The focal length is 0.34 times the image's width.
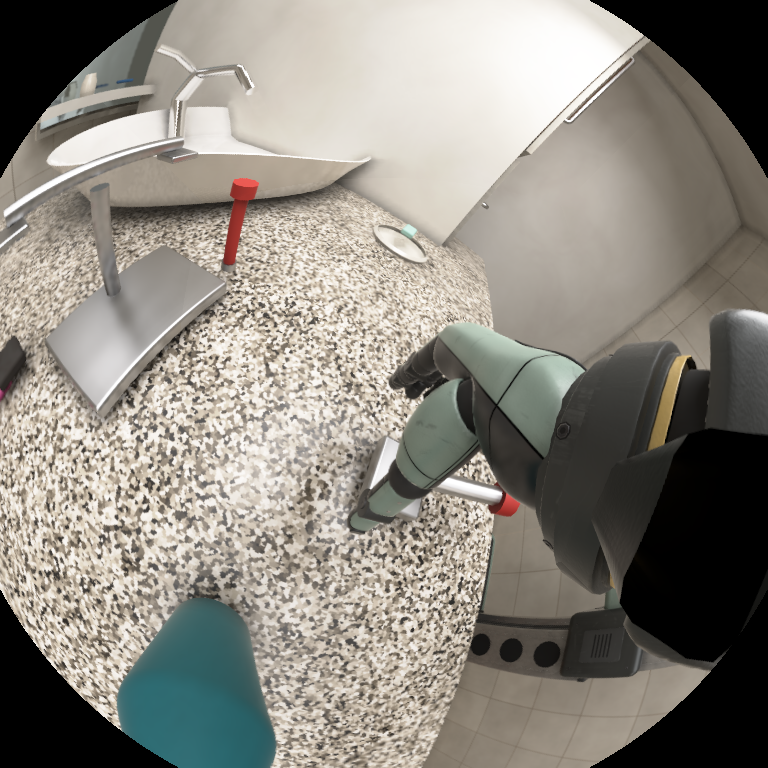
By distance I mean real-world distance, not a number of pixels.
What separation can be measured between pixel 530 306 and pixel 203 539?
160.1 centimetres

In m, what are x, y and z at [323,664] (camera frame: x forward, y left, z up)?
(0.126, 0.052, -0.239)

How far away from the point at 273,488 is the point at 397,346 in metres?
0.252

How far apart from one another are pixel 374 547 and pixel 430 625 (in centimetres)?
11.5

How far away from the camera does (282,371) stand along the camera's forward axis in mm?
260

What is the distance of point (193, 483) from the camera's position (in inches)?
6.42

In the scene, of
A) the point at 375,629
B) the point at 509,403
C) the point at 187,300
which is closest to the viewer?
the point at 509,403

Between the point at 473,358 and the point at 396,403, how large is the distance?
0.228 meters

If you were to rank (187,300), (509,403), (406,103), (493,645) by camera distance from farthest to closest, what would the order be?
(406,103) → (493,645) → (187,300) → (509,403)

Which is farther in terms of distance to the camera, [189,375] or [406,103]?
[406,103]

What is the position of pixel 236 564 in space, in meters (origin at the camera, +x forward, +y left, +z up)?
(0.149, 0.116, -0.142)

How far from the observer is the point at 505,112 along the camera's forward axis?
0.366 meters

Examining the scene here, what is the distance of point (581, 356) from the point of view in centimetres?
137.6

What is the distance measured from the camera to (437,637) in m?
0.180

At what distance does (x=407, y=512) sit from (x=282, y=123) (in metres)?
1.053

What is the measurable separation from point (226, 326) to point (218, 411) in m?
0.101

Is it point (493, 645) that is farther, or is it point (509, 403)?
point (493, 645)

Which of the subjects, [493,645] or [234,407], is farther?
[493,645]

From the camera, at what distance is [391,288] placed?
0.446 meters

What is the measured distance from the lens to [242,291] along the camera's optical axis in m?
0.281

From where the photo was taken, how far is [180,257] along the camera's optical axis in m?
0.226

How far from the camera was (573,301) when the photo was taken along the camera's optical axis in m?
1.162

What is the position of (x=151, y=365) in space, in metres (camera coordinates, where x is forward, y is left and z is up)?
(0.183, 0.224, 0.018)
